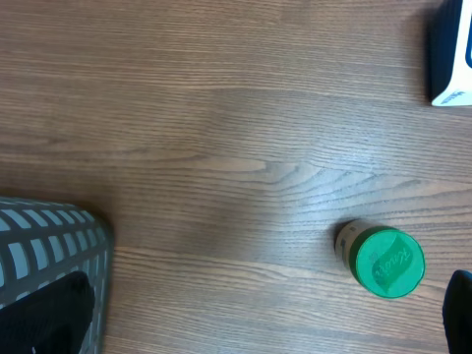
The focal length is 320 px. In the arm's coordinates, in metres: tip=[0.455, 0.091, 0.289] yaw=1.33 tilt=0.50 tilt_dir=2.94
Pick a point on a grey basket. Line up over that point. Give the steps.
Grey basket: at (13, 242)
Where the gripper would land: (251, 216)
Gap right in the image ≈ -0.150 m
Gap up in the image ≈ -0.005 m
Image right, in the arm's axes = (cos(yaw), sin(yaw)) = (cos(1.33), sin(1.33)) = (0.238, 0.971)
Image up, in the arm's axes = (-sin(yaw), cos(yaw)) = (-0.971, 0.238)
Move = gap right · image right + gap up · image up = -0.150 · (0.238, 0.971) + (-0.005) · (-0.971, 0.238) = (-0.031, -0.147) m
Goal = tip + move = (0.455, 0.091) + (-0.031, -0.147) = (0.424, -0.056) m
Distance to move = √((-0.031)² + (-0.147)²) = 0.150 m
Lined up already (within 0.02 m)? 0.150 ≥ 0.02, so no
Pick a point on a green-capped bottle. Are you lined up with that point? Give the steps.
Green-capped bottle: at (380, 252)
Where the gripper would land: (251, 216)
Gap right in the image ≈ 0.121 m
Gap up in the image ≈ -0.026 m
Image right, in the arm's axes = (cos(yaw), sin(yaw)) = (cos(1.33), sin(1.33)) = (0.238, 0.971)
Image up, in the arm's axes = (-sin(yaw), cos(yaw)) = (-0.971, 0.238)
Move = gap right · image right + gap up · image up = 0.121 · (0.238, 0.971) + (-0.026) · (-0.971, 0.238) = (0.054, 0.111) m
Goal = tip + move = (0.455, 0.091) + (0.054, 0.111) = (0.509, 0.202) m
Distance to move = √(0.054² + 0.111²) = 0.123 m
Lined up (within 0.02 m)? 0.123 ≥ 0.02, so no
